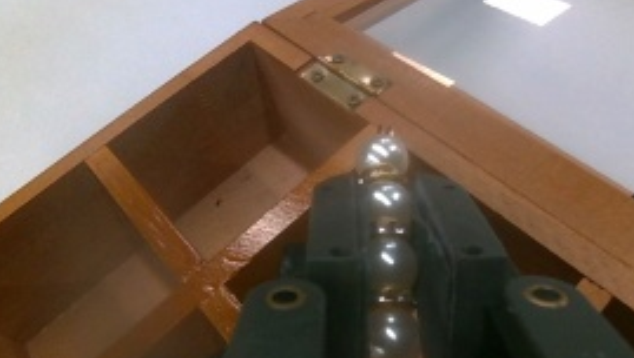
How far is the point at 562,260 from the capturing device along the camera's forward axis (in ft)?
0.345

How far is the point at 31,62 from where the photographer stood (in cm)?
27.2

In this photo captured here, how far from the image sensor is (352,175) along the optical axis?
0.350 ft

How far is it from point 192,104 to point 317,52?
1.71 inches

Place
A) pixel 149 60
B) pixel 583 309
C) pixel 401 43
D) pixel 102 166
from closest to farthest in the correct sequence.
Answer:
pixel 583 309
pixel 102 166
pixel 401 43
pixel 149 60

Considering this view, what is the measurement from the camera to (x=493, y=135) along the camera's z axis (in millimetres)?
130

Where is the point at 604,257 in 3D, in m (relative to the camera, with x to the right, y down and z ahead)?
(0.060, 0.017, 0.104)

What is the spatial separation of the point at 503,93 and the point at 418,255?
128 mm

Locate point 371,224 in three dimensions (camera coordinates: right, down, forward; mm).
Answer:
(10, 9, 94)

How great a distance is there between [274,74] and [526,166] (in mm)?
86

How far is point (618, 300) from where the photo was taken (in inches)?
3.85

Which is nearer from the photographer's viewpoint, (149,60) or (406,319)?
(406,319)

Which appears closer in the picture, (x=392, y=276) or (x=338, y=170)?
(x=392, y=276)

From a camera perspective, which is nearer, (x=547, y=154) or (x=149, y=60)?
(x=547, y=154)

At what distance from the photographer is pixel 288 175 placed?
0.636 ft

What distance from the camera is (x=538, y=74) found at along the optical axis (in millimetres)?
197

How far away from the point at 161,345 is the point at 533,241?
8.6cm

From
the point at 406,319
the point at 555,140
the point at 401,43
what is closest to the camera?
the point at 406,319

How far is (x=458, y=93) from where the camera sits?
0.467 ft

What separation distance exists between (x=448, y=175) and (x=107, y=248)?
0.390 ft

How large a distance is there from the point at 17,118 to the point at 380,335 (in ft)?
0.755

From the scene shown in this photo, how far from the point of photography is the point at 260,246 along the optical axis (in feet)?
0.404

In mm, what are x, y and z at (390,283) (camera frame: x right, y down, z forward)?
(13, 18, 87)
